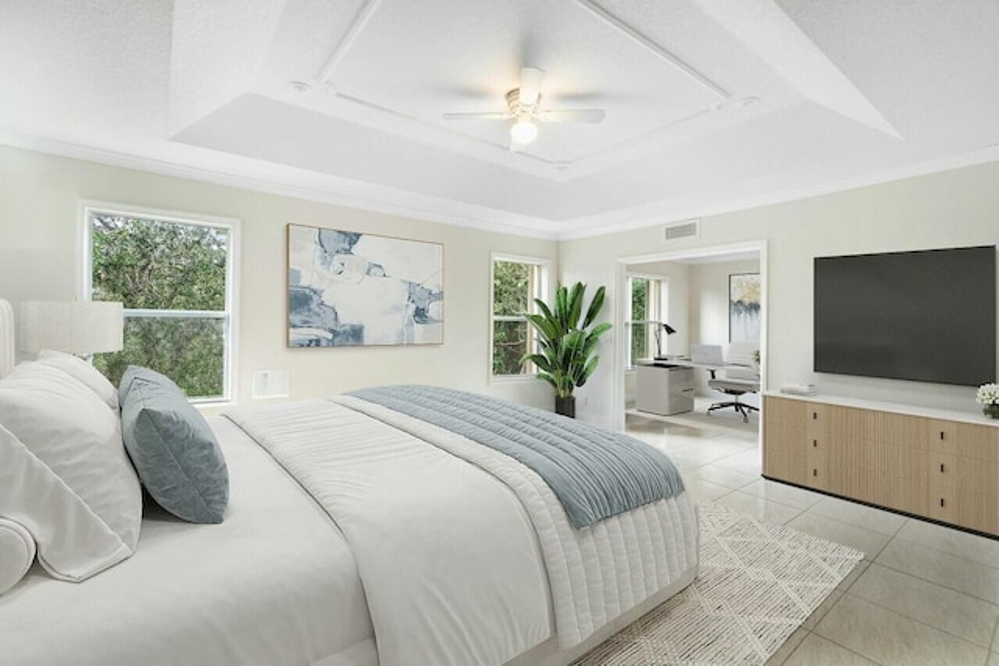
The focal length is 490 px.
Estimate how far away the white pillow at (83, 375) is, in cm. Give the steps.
Opposite edges: (38, 353), (119, 405)
True size ≈ 37.6 cm
Apparent size = √((119 − 38)² + (405 − 353)²) = 96 px
Distance = focal length × true size ÷ apparent size = 490 × 37.6 ÷ 96 = 191.9 cm
